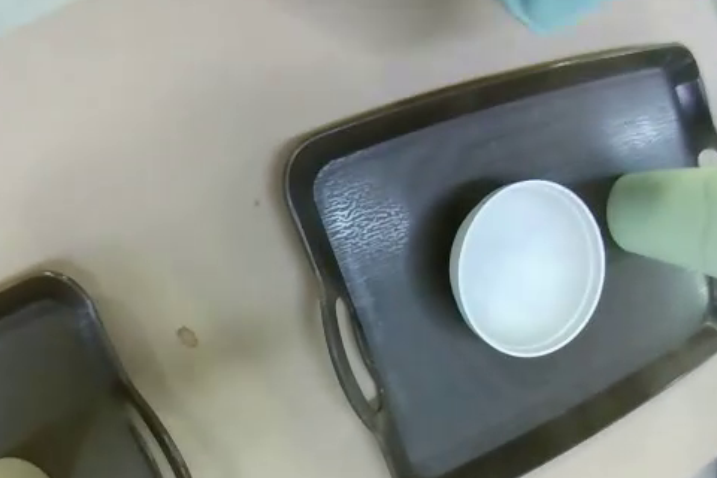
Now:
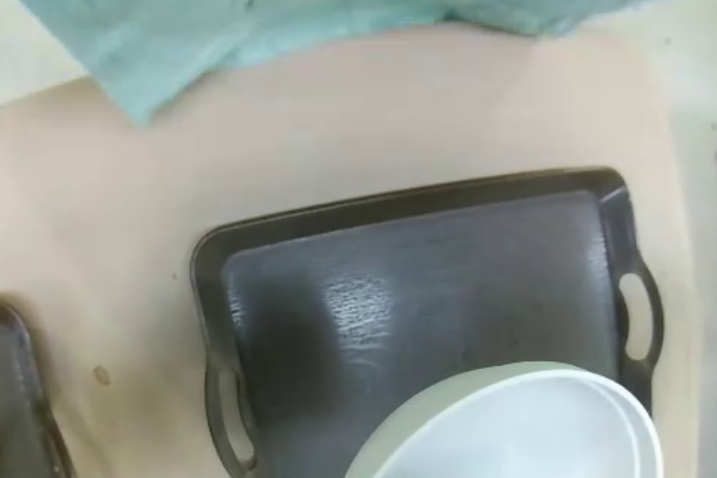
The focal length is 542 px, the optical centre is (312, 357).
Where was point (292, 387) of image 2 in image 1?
[409, 309]
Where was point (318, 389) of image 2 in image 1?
[438, 306]
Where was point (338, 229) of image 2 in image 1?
[434, 124]
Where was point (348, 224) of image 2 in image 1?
[445, 118]
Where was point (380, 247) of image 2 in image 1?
[480, 140]
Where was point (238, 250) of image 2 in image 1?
[329, 160]
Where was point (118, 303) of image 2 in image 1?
[194, 246]
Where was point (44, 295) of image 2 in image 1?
[97, 253]
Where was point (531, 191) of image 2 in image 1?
[613, 70]
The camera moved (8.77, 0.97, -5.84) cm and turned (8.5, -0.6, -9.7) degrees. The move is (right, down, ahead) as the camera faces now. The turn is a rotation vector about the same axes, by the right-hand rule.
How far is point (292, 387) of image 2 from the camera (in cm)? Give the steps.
Same point in image 1: (409, 309)
Lens distortion: small
Without the rotation = (409, 309) rotated by (-8.5, 0.6, 9.7) degrees = (415, 407)
Disparity in x = 415 - 292 = 123 px
Pixels from centre = 415 - 312 = 103 px
Depth = (focal length * move right - pixels from centre * move ahead) / disparity = (542 * 8.77 - 103 * (-5.84)) / 123 = (4753.34 - (-601.52)) / 123 = 5354.86 / 123 = 43.5 cm
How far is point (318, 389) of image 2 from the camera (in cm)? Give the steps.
Same point in image 1: (438, 306)
Lens distortion: small
Without the rotation = (438, 306) rotated by (-8.5, 0.6, 9.7) degrees = (444, 409)
Disparity in x = 444 - 318 = 126 px
Pixels from centre = 444 - 312 = 132 px
Depth = (focal length * move right - pixels from centre * move ahead) / disparity = (542 * 8.77 - 132 * (-5.84)) / 126 = (4753.34 - (-770.88)) / 126 = 5524.22 / 126 = 43.8 cm
